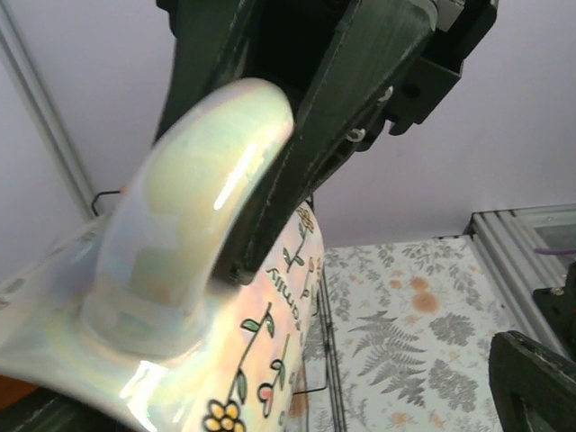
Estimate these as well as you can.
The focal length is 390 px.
**Question:** I'd like the distance from the camera to the spot at pixel (274, 68). Give it in mm.
**Answer:** 136

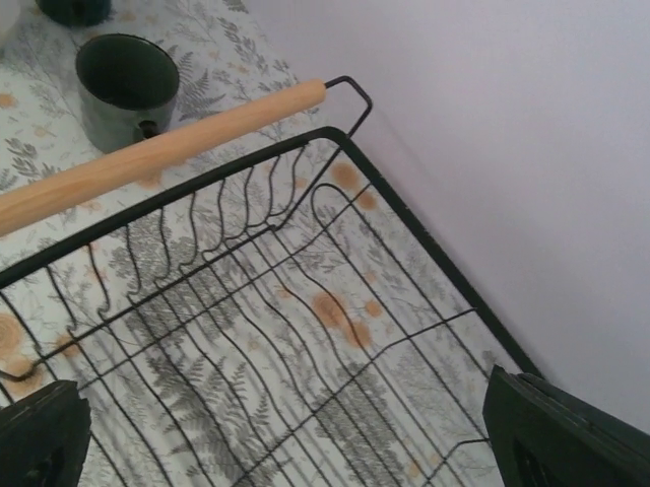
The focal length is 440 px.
**Question:** I'd like the distance from the camera to the spot at pixel (171, 323). Give it in mm.
**Answer:** 394

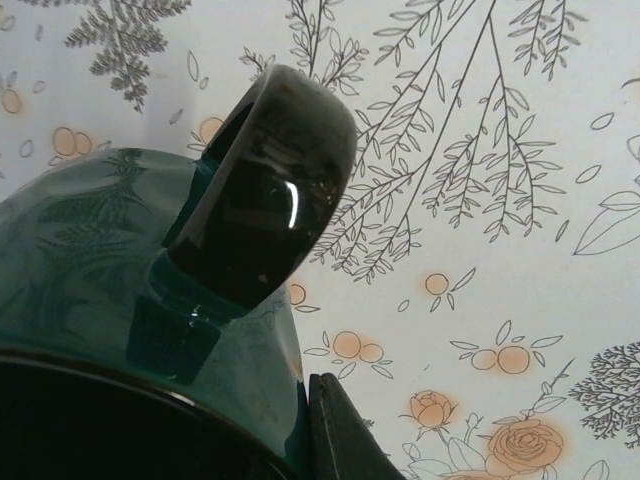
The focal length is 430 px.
**Question:** I'd like the distance from the camera to the spot at pixel (554, 327). Give it in mm.
**Answer:** 158

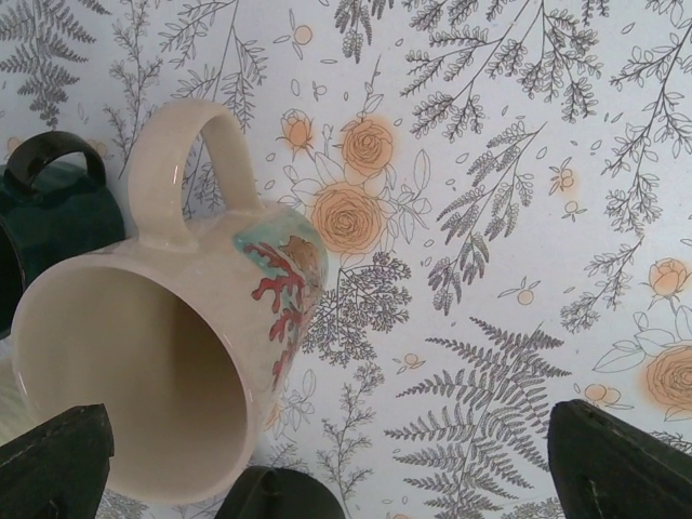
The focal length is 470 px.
**Question:** I'd like the distance from the camera to the spot at pixel (108, 291). Give it in mm.
**Answer:** 175

